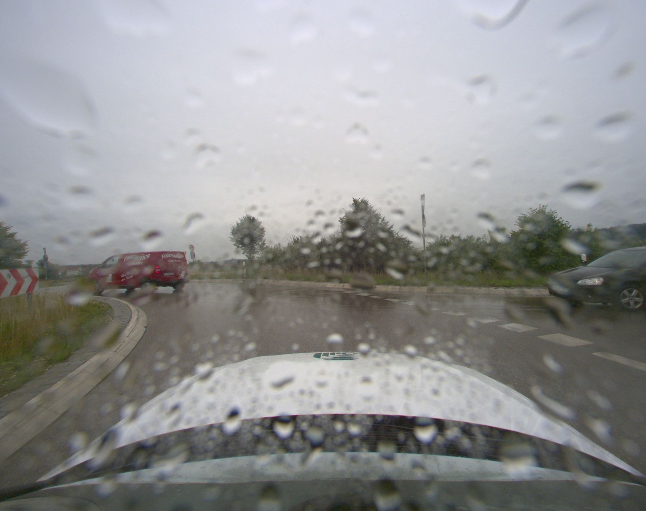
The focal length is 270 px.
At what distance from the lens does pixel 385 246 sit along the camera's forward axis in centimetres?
1770

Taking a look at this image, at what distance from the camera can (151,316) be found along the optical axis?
288 inches

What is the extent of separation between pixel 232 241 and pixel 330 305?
2153cm

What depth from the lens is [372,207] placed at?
19791 mm

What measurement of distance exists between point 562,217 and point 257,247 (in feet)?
78.8

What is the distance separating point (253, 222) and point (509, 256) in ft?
72.0

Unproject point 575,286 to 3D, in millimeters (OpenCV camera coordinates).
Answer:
(6311, 757, 6524)

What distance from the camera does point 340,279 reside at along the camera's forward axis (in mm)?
12761

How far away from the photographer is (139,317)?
656cm

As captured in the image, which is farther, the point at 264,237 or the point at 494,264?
the point at 264,237

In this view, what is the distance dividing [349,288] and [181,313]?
6.32 m

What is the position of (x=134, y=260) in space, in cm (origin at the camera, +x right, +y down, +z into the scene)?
(-855, 22, 1263)

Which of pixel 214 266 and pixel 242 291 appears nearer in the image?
pixel 242 291

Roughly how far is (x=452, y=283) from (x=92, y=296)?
12.2m

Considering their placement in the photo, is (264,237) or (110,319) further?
(264,237)

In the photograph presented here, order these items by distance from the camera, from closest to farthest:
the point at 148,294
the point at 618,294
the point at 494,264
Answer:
the point at 618,294 → the point at 148,294 → the point at 494,264

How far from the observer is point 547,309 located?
6.32 metres

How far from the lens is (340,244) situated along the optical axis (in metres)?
18.4

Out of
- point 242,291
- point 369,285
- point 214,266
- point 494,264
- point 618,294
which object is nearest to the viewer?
point 618,294

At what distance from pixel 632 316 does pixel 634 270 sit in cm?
110

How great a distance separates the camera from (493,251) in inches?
904

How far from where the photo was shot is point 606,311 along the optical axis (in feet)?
19.1

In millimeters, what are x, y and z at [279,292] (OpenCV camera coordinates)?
(-3699, 3180, 23774)
